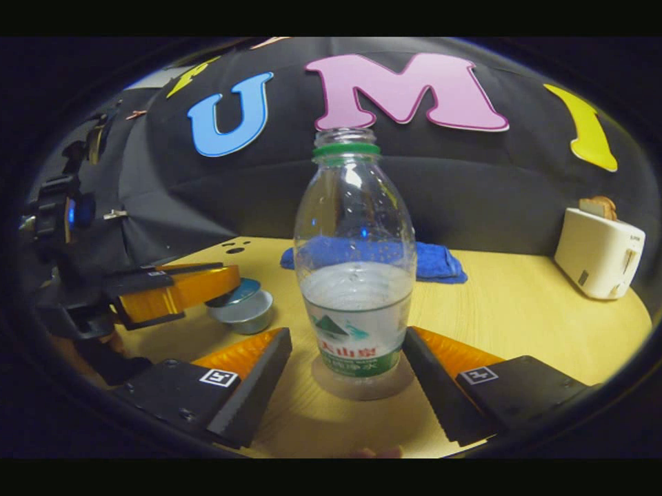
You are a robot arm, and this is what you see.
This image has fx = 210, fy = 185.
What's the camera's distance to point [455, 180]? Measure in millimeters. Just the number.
367
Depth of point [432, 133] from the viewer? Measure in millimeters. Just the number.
321
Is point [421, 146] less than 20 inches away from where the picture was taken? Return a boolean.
true
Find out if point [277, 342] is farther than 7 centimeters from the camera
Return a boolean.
true
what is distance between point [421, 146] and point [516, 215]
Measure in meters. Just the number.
0.292
